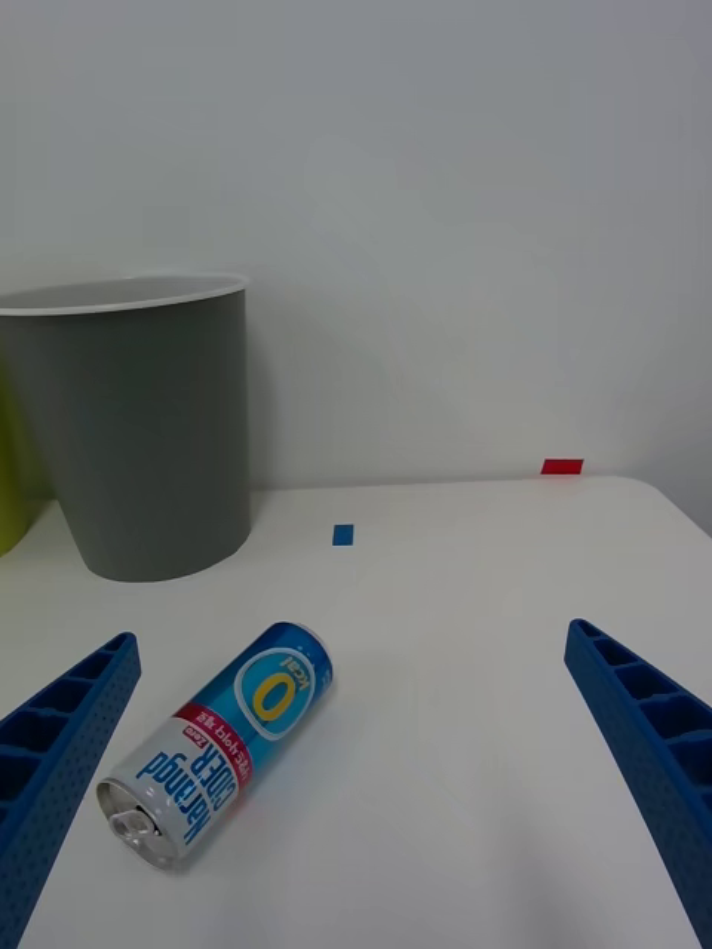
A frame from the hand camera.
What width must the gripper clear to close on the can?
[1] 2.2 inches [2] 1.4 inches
1
